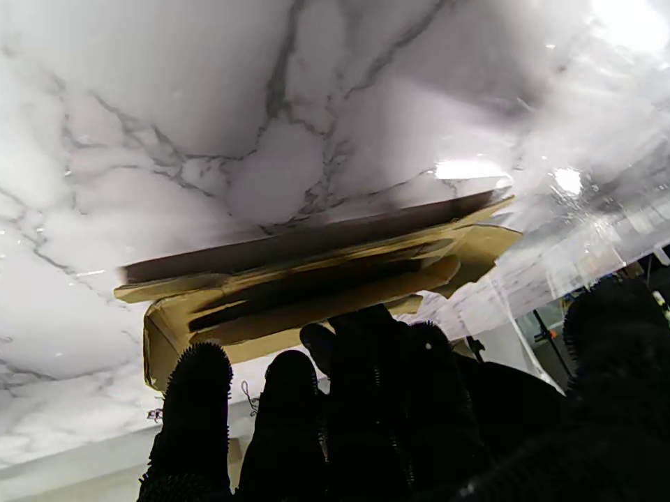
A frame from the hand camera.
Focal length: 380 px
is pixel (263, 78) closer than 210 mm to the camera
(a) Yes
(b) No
a

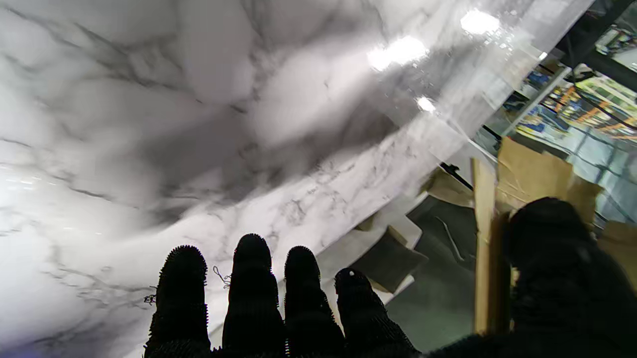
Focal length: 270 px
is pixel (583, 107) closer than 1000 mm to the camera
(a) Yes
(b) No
b

